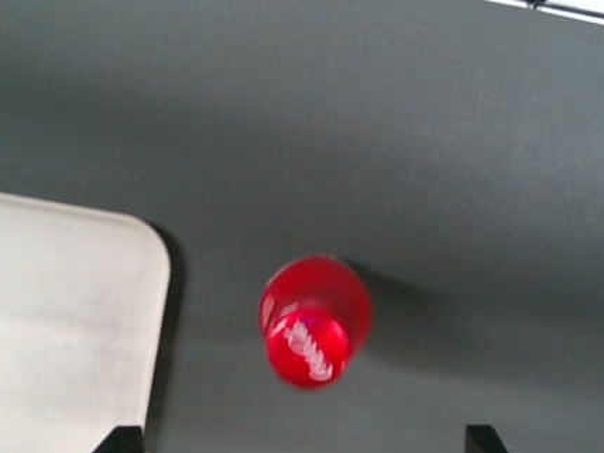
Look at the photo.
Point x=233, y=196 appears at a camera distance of 0.353 m.
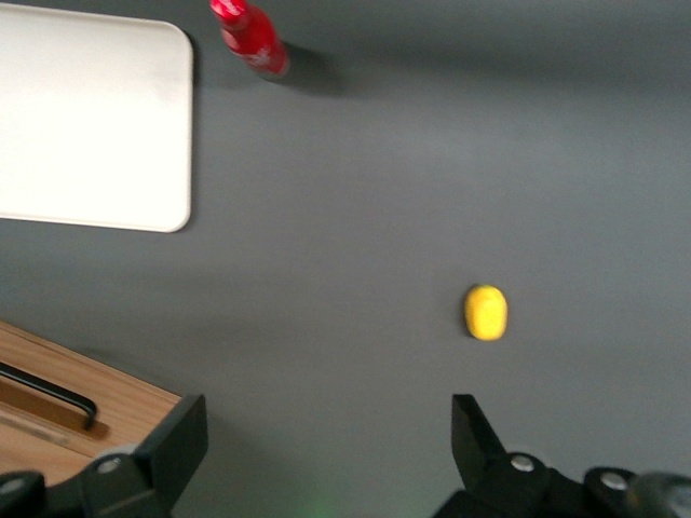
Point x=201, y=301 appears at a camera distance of 0.603 m.
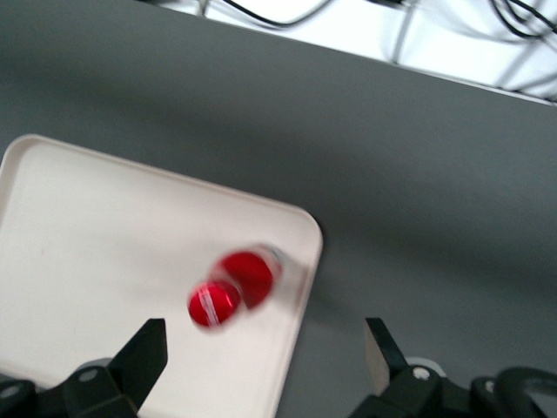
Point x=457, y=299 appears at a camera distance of 0.366 m.
